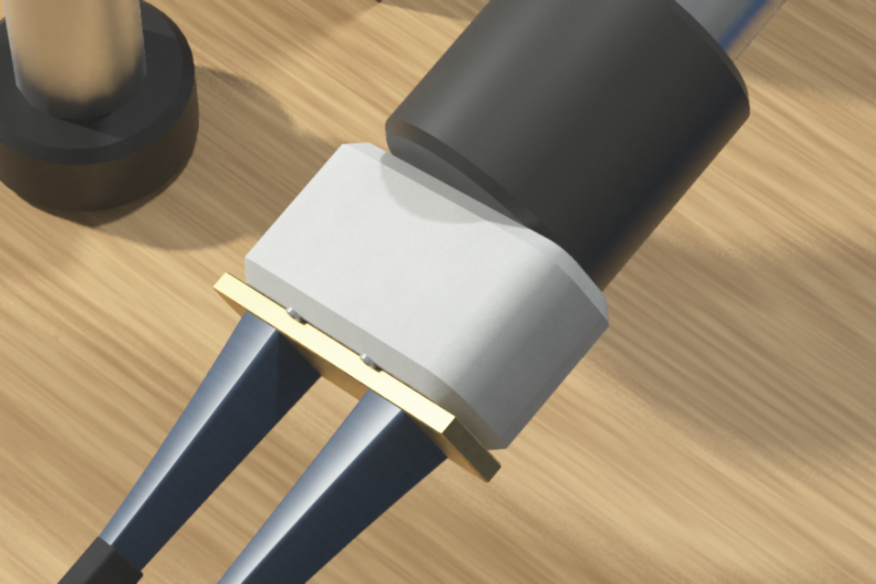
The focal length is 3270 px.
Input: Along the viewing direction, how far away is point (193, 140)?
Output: 1168mm
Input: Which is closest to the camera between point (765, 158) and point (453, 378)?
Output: Point (453, 378)
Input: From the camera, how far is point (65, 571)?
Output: 1074mm
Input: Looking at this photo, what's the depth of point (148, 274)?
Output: 1142mm
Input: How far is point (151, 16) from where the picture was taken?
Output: 1163mm
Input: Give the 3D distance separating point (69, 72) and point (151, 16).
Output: 58mm
